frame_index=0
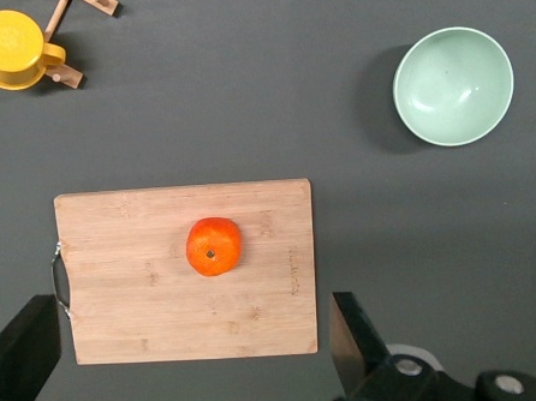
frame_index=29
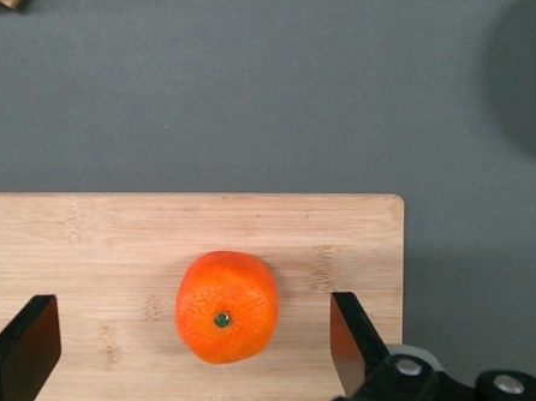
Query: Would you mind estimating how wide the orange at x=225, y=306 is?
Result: 6.5 cm
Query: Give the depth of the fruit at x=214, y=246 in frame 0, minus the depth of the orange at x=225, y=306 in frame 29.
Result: 26.3 cm
